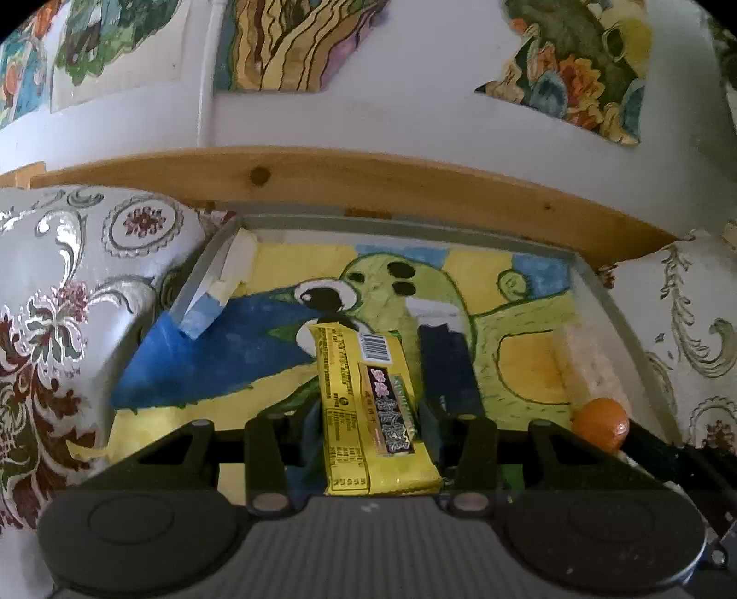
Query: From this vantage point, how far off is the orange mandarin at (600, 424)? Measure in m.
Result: About 0.136 m.
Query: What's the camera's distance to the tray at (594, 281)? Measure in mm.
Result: About 281 mm.
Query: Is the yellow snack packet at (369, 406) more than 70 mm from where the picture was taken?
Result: Yes.
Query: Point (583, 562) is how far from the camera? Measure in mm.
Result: About 37 mm.
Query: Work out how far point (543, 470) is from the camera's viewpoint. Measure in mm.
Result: About 66 mm.
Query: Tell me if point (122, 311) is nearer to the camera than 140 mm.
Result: No.
